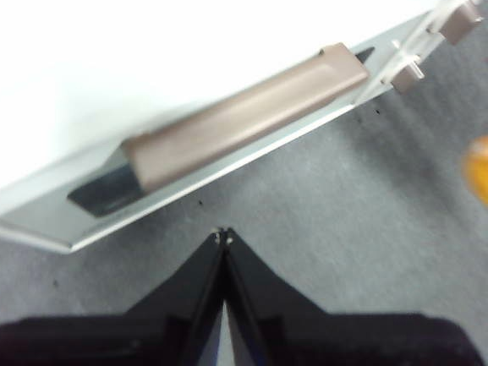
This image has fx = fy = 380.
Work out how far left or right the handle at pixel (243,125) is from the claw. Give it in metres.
0.009 metres to the right.
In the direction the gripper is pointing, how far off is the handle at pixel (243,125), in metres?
Around 0.083 metres.
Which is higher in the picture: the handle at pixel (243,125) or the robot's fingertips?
The handle at pixel (243,125).
